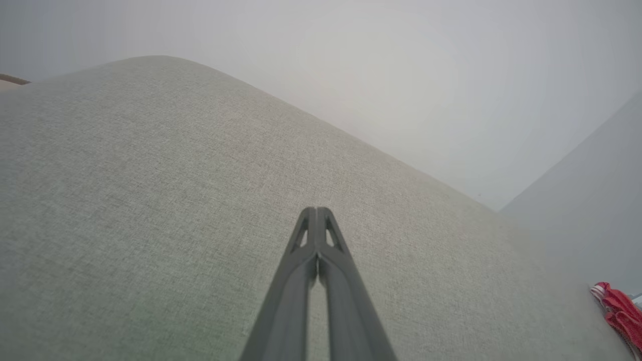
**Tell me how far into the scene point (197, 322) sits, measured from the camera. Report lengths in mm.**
150 mm

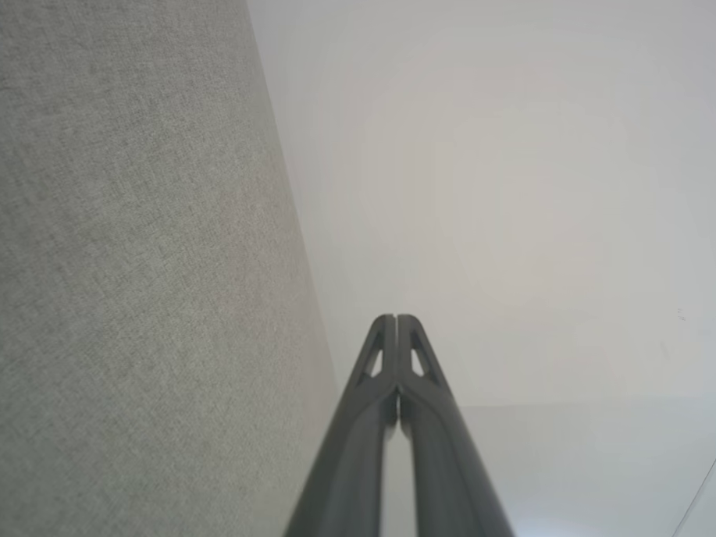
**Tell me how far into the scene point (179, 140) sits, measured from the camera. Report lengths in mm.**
215 mm

